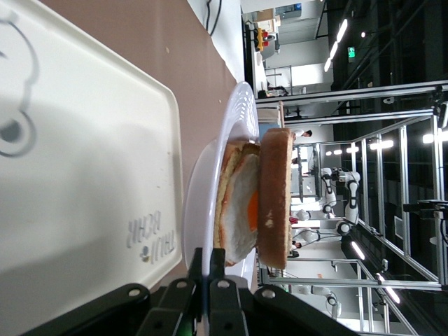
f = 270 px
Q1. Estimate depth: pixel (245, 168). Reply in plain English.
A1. Around 18.5 centimetres.

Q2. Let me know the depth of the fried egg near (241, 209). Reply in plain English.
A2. About 18.2 centimetres.

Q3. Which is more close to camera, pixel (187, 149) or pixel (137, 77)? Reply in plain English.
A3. Pixel (137, 77) is the nearer one.

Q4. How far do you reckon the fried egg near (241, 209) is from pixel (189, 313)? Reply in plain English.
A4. Around 8.4 centimetres, point to point.

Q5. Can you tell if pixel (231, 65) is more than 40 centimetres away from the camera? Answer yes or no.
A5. yes

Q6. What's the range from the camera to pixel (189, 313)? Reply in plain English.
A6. 10.8 centimetres.

